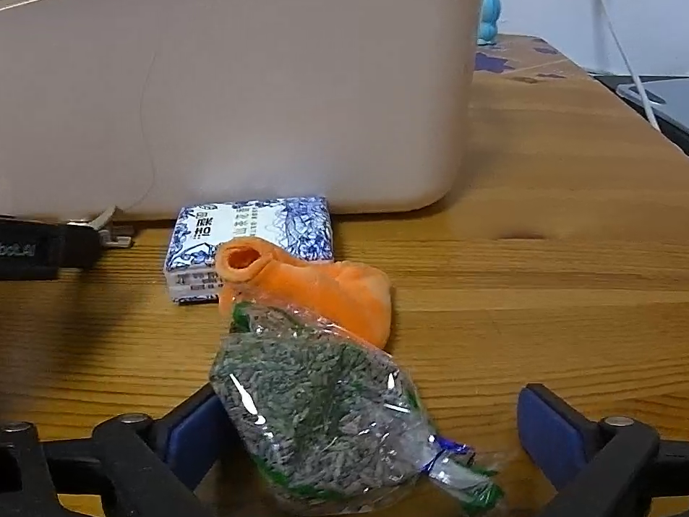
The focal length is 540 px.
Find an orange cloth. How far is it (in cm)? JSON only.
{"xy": [343, 292], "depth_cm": 15.6}
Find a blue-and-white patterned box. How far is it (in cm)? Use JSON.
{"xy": [295, 223], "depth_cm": 21.0}
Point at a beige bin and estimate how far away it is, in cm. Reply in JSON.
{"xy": [291, 70], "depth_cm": 19.8}
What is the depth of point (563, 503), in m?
0.068
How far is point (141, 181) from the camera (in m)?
0.221
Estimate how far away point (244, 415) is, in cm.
11.6
